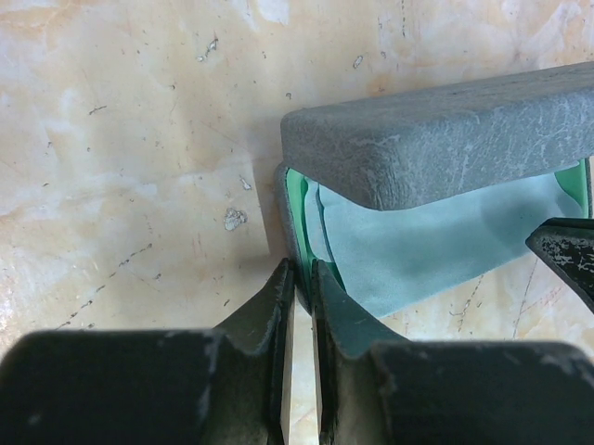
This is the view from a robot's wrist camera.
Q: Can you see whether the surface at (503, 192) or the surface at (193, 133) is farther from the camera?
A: Of the surface at (503, 192) and the surface at (193, 133), the camera is farther from the surface at (503, 192).
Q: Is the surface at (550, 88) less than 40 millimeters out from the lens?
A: nope
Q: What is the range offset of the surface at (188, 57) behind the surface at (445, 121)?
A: The depth gap between the surface at (445, 121) and the farther surface at (188, 57) is 55 millimeters.
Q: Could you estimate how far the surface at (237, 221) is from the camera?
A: The camera is separated from the surface at (237, 221) by 146 millimeters.
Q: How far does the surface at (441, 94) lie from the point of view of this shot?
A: The picture puts the surface at (441, 94) at a depth of 128 millimeters.
